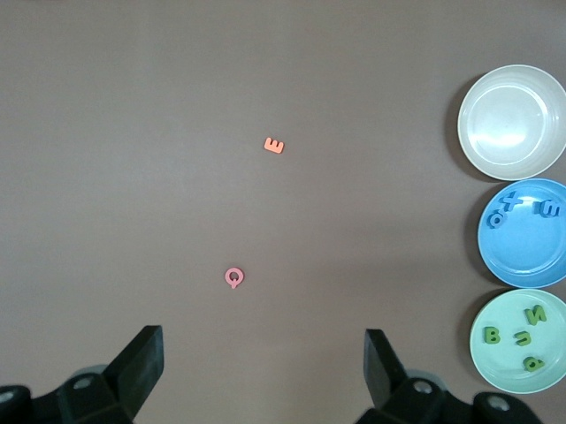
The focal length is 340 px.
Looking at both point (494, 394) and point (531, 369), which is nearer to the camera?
point (494, 394)

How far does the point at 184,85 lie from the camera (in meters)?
0.612

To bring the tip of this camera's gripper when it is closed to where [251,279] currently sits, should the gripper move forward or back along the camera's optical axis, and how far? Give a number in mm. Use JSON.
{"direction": "forward", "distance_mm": 474}

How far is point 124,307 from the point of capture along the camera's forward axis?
644 mm

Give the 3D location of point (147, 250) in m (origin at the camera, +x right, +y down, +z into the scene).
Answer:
(-0.257, 0.064, 0.635)

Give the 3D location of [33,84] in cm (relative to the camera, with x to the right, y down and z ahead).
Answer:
(-45.5, -23.7, 61.3)

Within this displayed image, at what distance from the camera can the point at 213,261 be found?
25.03 inches

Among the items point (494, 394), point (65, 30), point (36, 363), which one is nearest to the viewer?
point (494, 394)

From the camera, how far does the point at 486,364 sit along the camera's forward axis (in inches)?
24.93

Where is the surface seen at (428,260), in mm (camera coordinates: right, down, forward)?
(265, 82, 633)

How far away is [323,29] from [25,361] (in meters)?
0.834

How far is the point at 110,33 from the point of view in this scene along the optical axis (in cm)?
60.6

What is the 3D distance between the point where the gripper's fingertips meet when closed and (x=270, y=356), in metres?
0.527

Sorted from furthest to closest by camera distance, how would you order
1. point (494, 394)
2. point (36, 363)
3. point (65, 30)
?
point (36, 363), point (65, 30), point (494, 394)

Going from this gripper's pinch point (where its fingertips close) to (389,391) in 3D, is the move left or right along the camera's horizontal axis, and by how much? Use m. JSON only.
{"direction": "right", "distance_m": 0.045}

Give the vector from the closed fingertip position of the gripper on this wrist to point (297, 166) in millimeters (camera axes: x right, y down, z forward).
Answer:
(32, -152, 458)

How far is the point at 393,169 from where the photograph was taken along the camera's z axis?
2.039 feet

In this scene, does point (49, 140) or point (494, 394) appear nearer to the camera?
point (494, 394)

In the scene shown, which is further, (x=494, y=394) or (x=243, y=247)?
(x=243, y=247)

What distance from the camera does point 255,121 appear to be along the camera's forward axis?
0.616 meters

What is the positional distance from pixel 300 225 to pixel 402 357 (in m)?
0.319

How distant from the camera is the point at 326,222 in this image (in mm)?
629

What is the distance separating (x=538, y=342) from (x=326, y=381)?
401 millimetres

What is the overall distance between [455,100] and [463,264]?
0.986 feet

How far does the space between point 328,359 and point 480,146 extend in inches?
18.96

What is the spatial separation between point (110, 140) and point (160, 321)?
13.71 inches

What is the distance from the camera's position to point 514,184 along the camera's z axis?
596mm
